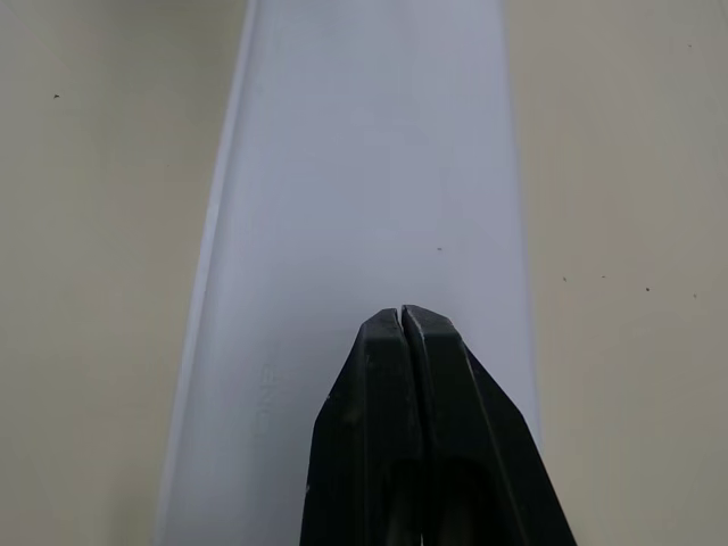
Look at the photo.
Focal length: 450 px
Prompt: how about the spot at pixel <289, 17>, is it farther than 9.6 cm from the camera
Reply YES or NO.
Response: YES.

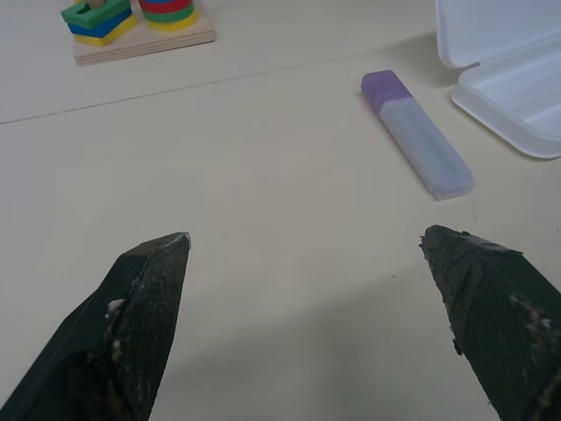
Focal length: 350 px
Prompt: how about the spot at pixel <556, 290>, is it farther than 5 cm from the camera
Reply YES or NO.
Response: YES.

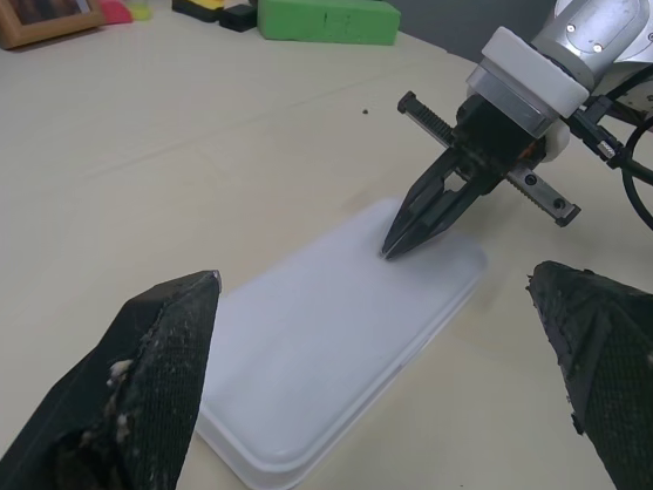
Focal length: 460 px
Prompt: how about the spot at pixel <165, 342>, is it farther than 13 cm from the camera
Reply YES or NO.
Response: NO.

